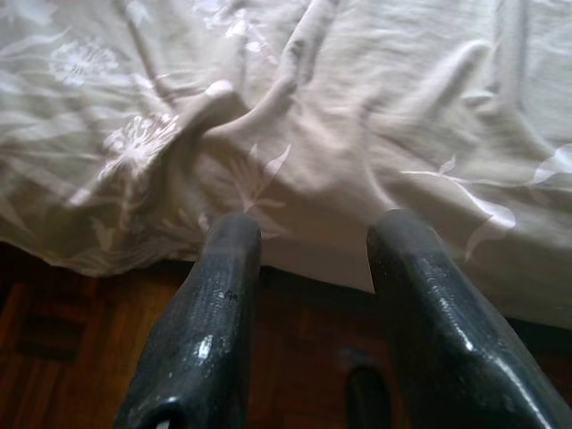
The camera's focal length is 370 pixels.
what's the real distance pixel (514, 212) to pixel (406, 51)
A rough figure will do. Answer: 7 inches.
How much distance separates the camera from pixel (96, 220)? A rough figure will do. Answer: 13 inches.
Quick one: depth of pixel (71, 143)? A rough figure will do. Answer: 12 inches.
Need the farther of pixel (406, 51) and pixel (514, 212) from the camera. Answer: Pixel (406, 51).
